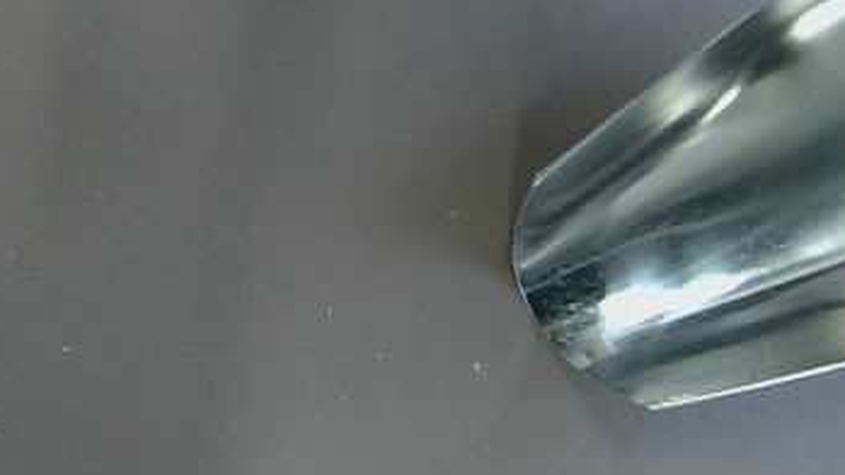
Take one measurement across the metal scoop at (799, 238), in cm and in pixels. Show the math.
True size: about 9.5 cm
Opposite edges: (747, 15), (830, 369)
Size in the image = sqrt((830 - 747)^2 + (369 - 15)^2) = 364 px
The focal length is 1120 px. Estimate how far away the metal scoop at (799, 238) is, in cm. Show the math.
Depth = focal length * true size / size in the image = 1120 * 9.5 / 364 = 29.2 cm
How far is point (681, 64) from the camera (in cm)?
29.7
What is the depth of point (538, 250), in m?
0.303
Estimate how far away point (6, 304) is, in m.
0.312
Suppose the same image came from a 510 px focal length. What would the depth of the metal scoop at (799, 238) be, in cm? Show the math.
Depth = focal length * true size / size in the image = 510 * 9.5 / 364 = 13.3 cm
